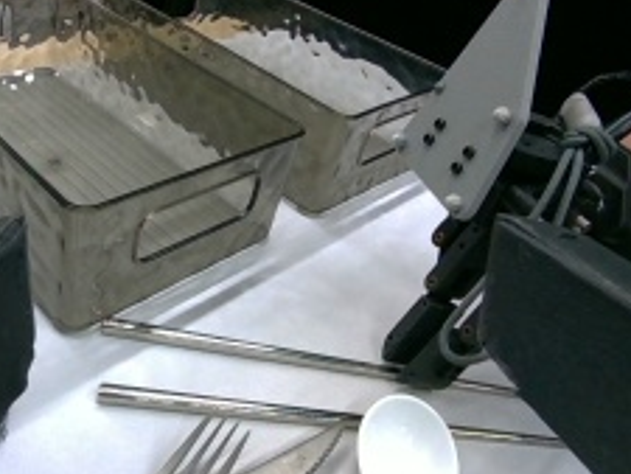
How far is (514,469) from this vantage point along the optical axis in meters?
0.296

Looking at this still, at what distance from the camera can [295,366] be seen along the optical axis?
0.304 meters

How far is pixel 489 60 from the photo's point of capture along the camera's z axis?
0.228 metres

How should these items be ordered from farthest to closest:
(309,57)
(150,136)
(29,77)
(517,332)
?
1. (309,57)
2. (29,77)
3. (150,136)
4. (517,332)

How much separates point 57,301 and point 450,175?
0.175 metres

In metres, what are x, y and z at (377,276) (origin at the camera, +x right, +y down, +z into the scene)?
(0.035, 0.023, 0.381)

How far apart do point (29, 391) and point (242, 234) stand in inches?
5.74

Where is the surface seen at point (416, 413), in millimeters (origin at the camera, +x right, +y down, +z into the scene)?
(41, 75, 274)

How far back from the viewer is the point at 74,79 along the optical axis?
454mm

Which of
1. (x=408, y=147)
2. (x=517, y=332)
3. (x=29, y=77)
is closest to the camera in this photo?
(x=517, y=332)

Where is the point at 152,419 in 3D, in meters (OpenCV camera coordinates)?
(-0.069, 0.078, 0.255)

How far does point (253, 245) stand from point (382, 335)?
3.57 inches

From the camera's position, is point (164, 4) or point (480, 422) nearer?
point (480, 422)

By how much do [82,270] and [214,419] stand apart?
8.6 centimetres

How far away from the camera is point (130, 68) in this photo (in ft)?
1.333

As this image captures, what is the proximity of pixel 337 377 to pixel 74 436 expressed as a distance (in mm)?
128

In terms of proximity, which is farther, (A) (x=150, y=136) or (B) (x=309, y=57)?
(B) (x=309, y=57)

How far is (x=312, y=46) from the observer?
0.541m

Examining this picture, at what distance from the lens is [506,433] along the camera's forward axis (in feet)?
1.020

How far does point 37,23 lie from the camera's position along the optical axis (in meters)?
0.437

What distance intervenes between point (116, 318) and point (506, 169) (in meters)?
0.185

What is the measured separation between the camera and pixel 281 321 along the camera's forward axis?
1.066ft

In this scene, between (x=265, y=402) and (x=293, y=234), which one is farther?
(x=293, y=234)
